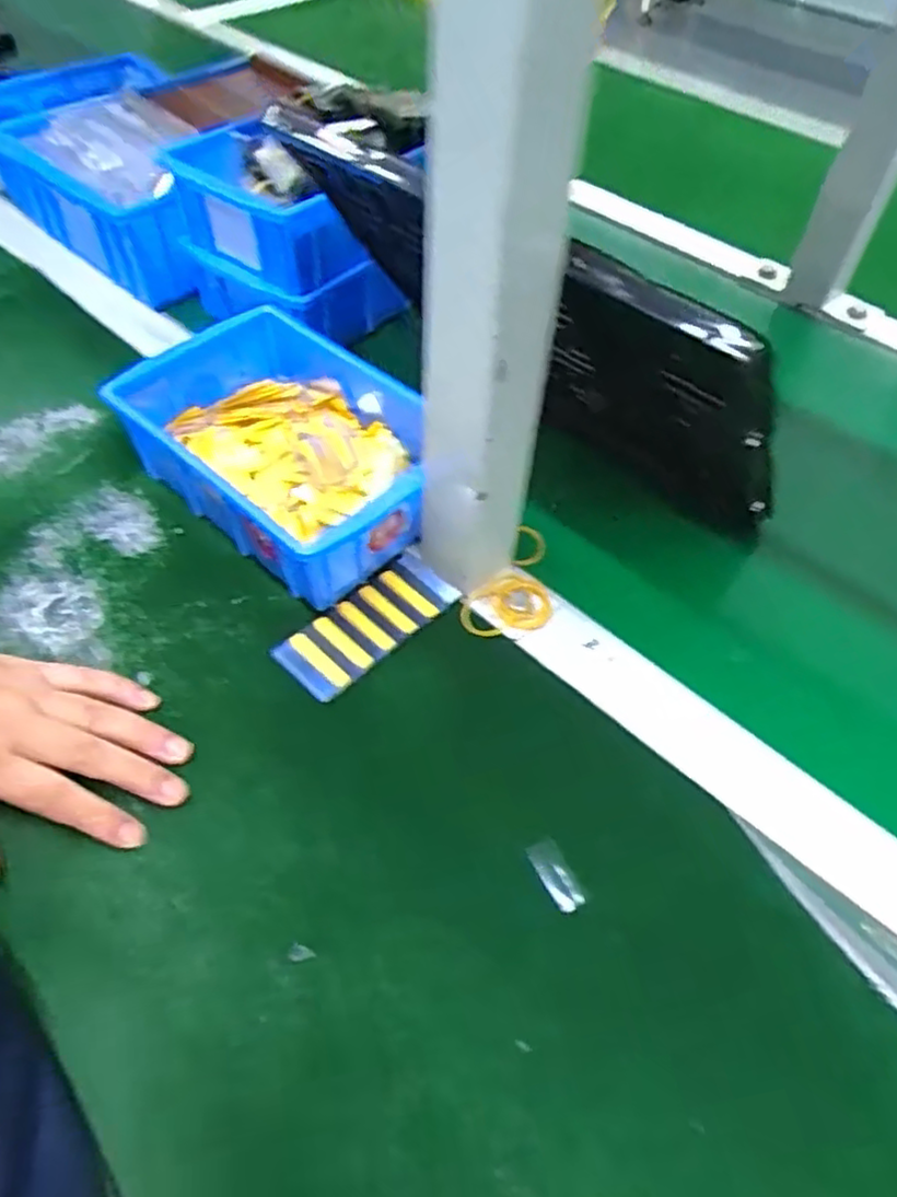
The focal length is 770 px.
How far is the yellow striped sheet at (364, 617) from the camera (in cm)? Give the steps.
Opposite edges: (295, 679), (433, 572)
Real size ≈ 10.0 cm
Apparent size = √((433 − 295)² + (679 − 572)²) = 175 px
Distance = focal length × real size / apparent size = 770 × 10.0 / 175 = 44.0 cm
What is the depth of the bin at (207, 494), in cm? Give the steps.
Opposite edges: (174, 346), (411, 544)
Real size ≈ 19.4 cm
Apparent size = √((411 − 174)² + (544 − 346)²) = 309 px
Distance = focal length × real size / apparent size = 770 × 19.4 / 309 = 48.3 cm
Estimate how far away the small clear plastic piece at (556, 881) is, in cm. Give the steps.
Opposite edges: (536, 843), (577, 911)
Real size ≈ 3.7 cm
Apparent size = √((577 − 536)² + (911 − 843)²) = 79 px
Distance = focal length × real size / apparent size = 770 × 3.7 / 79 = 36.1 cm
